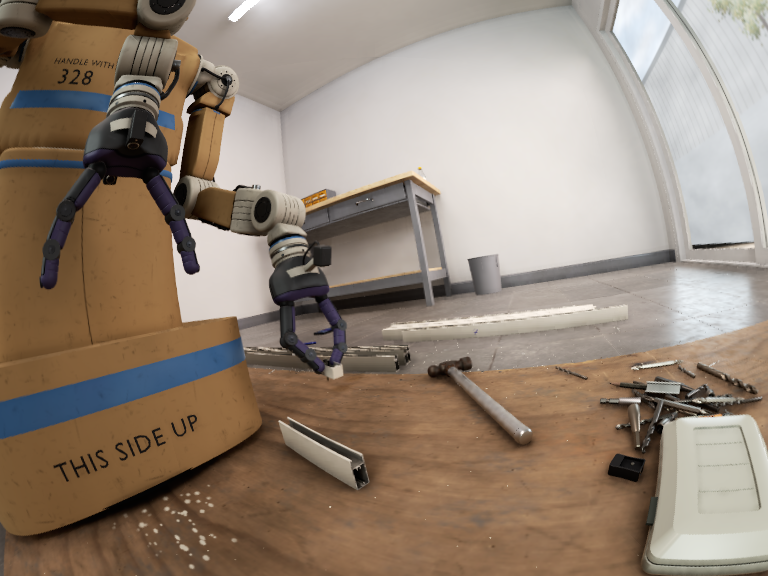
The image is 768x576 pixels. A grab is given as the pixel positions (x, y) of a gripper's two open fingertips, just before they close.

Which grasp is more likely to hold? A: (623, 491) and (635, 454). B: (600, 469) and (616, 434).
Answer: A

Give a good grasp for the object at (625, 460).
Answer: [[615, 494], [632, 450]]

